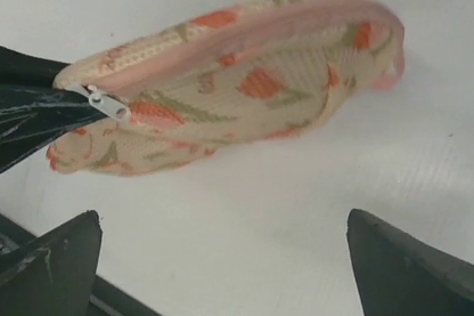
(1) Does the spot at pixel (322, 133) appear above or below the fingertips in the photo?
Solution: above
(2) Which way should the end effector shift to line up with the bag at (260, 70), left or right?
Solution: right
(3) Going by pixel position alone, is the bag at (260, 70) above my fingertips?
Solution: yes
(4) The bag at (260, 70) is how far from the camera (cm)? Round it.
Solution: 19 centimetres
